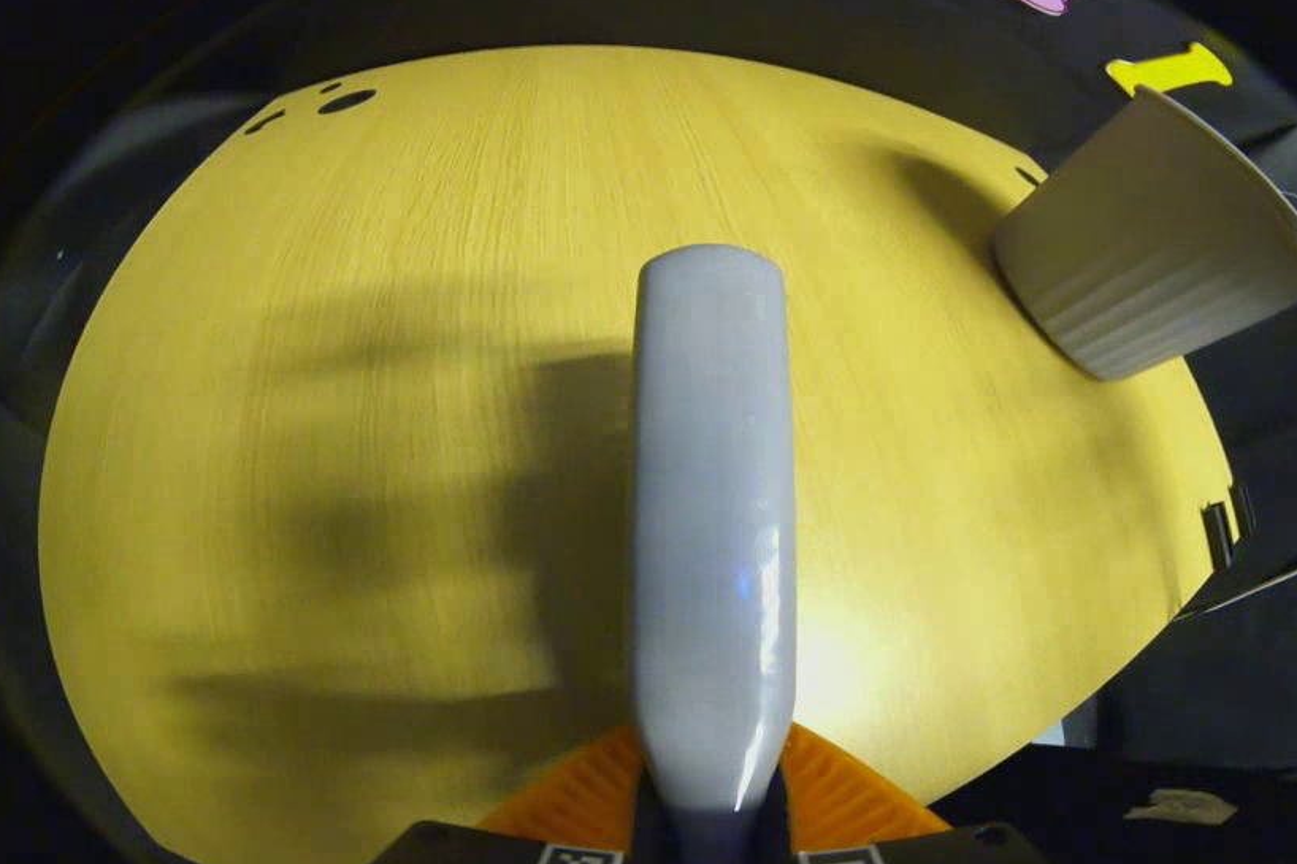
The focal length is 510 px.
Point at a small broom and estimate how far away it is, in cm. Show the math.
Position in the image: (712, 517)
Edge pixels: (631, 649), (796, 649)
Size in the image = 796 − 631 = 165 px
Real size ≈ 3.3 cm
Distance from the camera = focal length × real size ÷ size in the image = 510 × 3.3 ÷ 165 = 10.2 cm
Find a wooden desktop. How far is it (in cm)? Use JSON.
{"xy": [368, 389], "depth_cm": 16.4}
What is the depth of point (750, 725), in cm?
9.1
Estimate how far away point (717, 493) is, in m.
0.10
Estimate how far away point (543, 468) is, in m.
0.18
